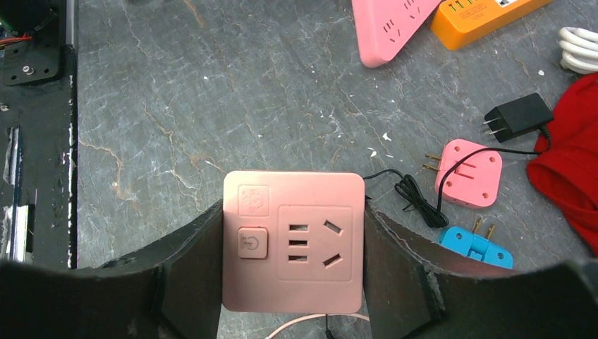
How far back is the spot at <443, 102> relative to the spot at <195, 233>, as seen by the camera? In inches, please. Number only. 9.8
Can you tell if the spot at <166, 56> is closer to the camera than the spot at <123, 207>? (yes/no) No.
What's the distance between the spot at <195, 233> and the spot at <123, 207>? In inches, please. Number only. 11.0
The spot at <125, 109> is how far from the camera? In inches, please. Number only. 14.4
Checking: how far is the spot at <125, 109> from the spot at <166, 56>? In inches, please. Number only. 3.3
